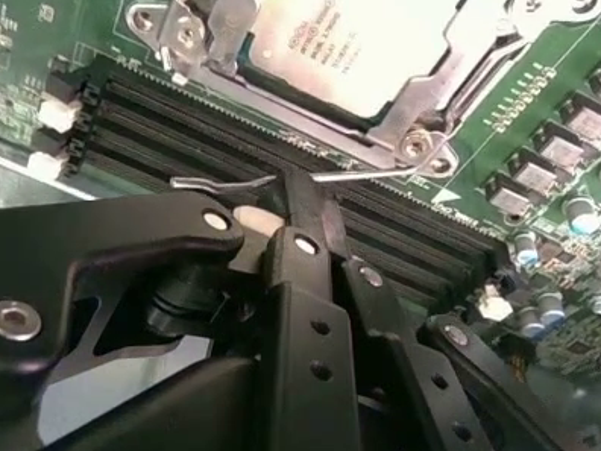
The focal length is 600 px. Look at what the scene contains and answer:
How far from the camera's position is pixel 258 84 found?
16.6 cm

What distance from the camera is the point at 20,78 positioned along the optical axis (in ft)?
0.583

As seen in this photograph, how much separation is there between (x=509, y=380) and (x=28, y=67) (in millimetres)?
155

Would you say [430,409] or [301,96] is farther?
[301,96]

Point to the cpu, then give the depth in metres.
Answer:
(360, 0), 0.145 metres

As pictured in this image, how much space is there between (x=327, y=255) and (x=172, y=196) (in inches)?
1.30

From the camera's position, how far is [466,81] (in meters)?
0.160

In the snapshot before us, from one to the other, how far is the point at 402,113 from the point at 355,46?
0.024 m

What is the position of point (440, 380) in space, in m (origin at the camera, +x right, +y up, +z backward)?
(0.022, -0.025, -0.097)

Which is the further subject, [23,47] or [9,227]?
[23,47]

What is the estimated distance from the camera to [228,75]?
16.2 cm

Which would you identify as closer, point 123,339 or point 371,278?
point 123,339

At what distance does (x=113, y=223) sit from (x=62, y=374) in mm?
25

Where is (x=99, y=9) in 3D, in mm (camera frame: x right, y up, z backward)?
(-55, 59, -161)

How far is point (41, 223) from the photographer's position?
8.5cm

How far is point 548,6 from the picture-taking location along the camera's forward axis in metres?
0.145

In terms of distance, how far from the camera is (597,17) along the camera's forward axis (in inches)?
5.96

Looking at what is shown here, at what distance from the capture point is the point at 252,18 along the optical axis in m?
0.151

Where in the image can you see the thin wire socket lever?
(381, 172)
